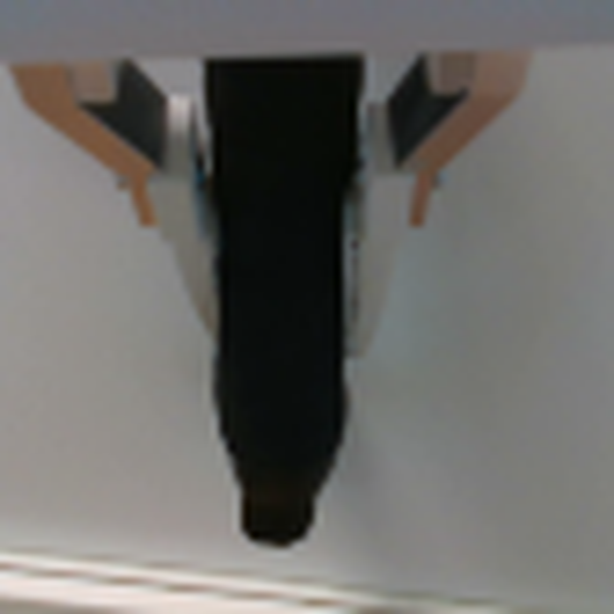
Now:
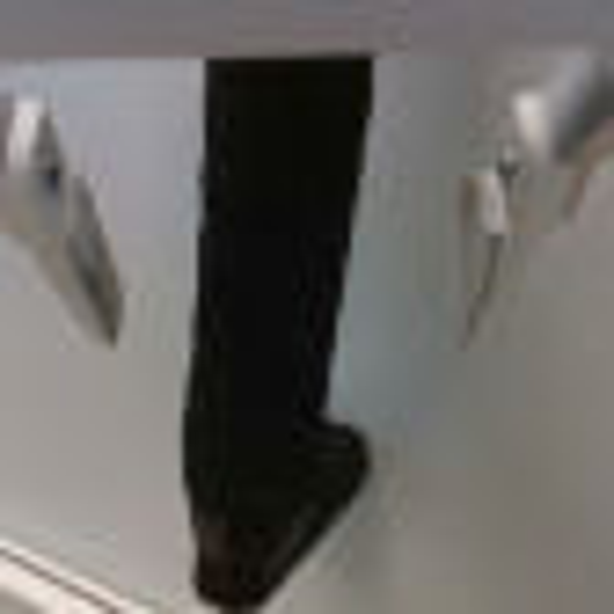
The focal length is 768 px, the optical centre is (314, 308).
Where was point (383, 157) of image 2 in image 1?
out of view
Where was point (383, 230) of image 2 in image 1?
out of view
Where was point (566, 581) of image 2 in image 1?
[52, 376]
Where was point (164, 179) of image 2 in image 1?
out of view
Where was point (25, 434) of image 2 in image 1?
out of view
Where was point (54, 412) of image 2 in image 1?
out of view
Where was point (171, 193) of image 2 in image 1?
out of view
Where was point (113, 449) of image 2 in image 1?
out of view
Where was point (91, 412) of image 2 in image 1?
out of view
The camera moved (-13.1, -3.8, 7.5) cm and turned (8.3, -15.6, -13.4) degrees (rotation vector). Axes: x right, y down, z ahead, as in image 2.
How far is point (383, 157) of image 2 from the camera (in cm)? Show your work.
In image 1: out of view, so can't triangulate
Estimated depth ~ 27.3 cm
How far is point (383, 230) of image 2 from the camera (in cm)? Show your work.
In image 1: out of view, so can't triangulate
Estimated depth ~ 28.2 cm
